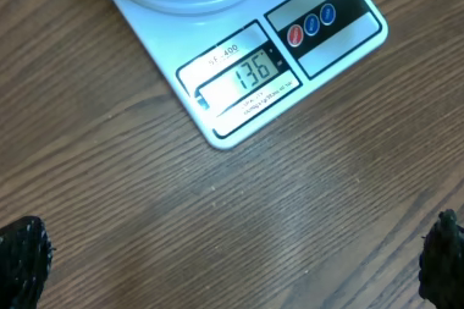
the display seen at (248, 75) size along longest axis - 52 mm
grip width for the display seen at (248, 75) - 20 mm
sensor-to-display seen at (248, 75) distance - 267 mm
